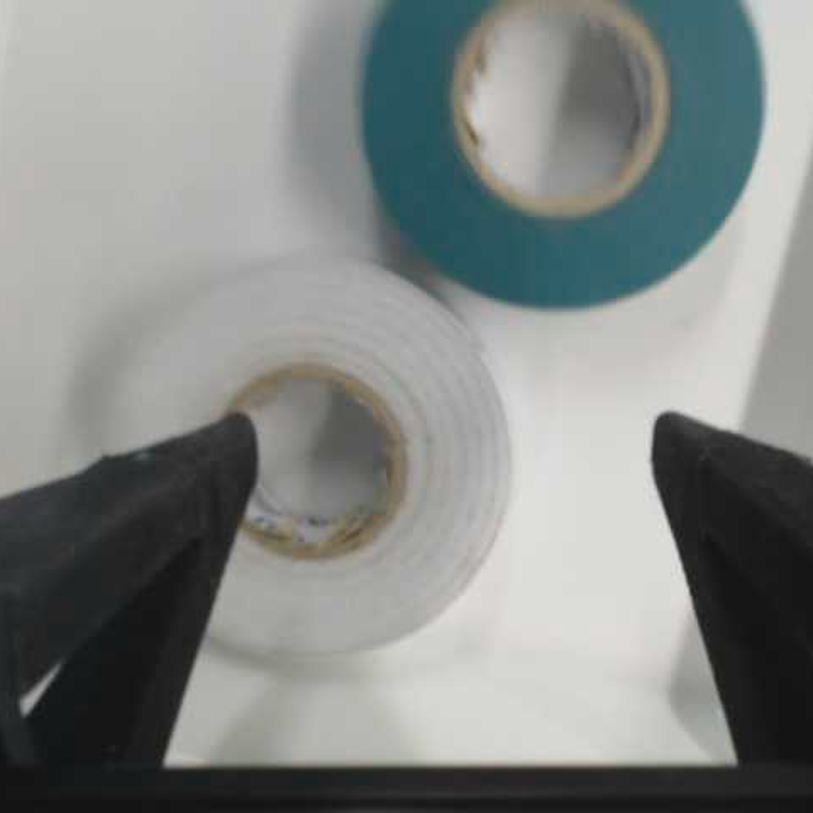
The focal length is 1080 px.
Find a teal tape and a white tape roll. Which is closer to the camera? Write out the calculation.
Teal tape: pixel (519, 258), depth: about 18.7 cm
White tape roll: pixel (342, 583), depth: about 21.8 cm
Depths: 18.7 < 21.8
Closer: teal tape
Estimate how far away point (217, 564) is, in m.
0.147
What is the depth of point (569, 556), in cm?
21.7
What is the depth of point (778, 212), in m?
0.203
